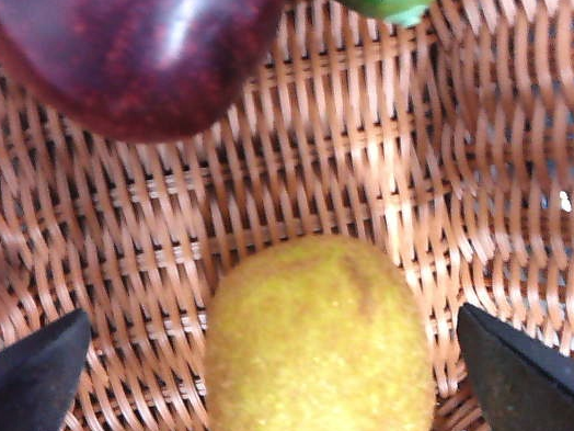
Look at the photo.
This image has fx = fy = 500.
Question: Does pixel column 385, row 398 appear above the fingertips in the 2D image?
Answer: No.

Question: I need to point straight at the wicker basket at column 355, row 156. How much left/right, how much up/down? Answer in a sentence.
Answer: Move 0.023 m right and 0.031 m up to align with the wicker basket.

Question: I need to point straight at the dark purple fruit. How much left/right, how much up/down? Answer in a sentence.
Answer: Move 0.026 m left and 0.069 m up to align with the dark purple fruit.

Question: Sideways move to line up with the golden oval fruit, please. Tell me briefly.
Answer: Should be 0.008 m right.

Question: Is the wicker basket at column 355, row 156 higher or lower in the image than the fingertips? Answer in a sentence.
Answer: The wicker basket at column 355, row 156 is higher in the image.

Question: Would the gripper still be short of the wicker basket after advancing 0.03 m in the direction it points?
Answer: Yes

